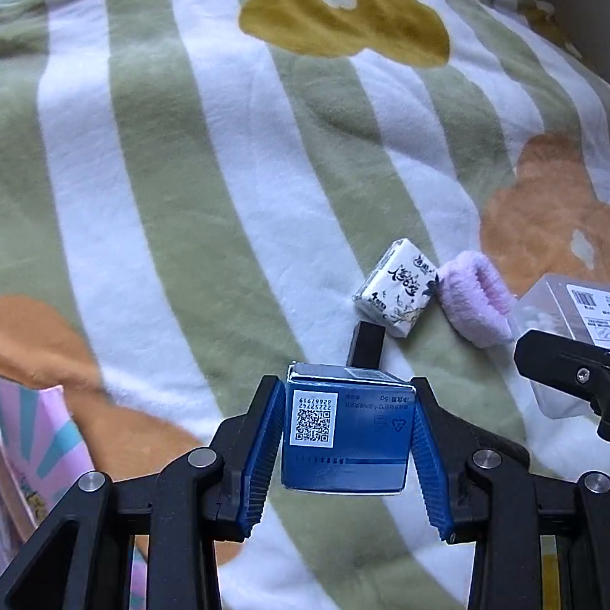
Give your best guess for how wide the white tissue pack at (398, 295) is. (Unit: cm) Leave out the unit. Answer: 5.1
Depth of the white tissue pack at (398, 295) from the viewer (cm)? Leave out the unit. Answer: 28.2
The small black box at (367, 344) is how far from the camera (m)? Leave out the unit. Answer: 0.270
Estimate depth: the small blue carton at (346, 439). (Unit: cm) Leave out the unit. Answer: 10.5
